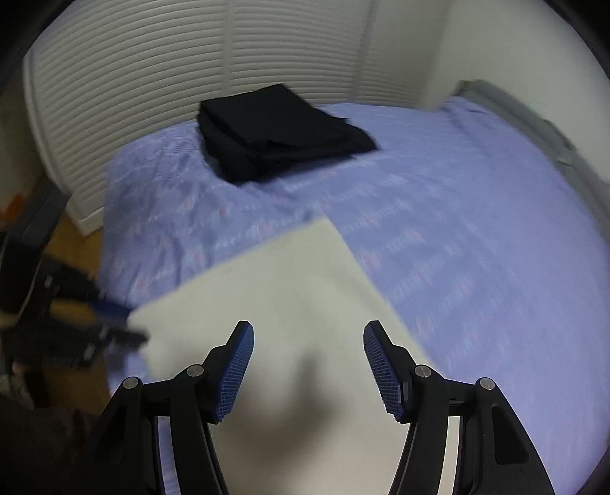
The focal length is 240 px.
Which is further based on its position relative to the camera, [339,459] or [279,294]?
[279,294]

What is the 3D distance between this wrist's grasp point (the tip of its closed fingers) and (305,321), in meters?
0.090

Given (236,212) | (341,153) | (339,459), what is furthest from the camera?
(341,153)

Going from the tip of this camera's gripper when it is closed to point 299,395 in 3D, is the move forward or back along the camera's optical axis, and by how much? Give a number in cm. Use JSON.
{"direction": "forward", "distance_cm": 4.9}

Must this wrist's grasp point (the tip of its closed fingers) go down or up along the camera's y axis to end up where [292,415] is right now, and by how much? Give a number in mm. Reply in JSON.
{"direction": "down", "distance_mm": 93}

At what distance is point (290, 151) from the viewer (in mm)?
319

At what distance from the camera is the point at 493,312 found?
238mm

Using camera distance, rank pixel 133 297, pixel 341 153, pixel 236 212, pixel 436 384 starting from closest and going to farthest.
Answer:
pixel 436 384, pixel 133 297, pixel 236 212, pixel 341 153

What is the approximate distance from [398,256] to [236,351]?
23.6 cm

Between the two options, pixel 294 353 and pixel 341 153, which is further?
pixel 341 153

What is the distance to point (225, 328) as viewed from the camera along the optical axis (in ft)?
0.664

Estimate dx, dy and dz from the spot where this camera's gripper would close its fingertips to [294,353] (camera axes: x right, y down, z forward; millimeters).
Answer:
(-13, 46, 70)

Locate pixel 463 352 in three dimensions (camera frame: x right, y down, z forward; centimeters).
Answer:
(17.4, 10.3, 20.7)

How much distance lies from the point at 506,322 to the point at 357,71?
1662mm

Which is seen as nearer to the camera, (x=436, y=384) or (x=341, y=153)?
(x=436, y=384)

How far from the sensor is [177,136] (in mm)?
400

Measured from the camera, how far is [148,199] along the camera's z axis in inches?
11.82

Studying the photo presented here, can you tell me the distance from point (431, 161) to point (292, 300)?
45.7 centimetres

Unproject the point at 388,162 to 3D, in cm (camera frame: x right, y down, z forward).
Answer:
(15.3, -18.6, 40.5)

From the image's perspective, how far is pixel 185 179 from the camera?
32.4 centimetres

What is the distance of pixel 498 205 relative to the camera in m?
0.403

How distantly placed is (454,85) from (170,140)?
7.366 feet

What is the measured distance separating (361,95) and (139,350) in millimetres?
1855

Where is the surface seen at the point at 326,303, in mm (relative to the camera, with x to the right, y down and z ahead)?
(19, 42, 229)

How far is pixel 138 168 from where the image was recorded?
0.336 m

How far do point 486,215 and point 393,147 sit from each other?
0.246m

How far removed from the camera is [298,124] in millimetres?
360
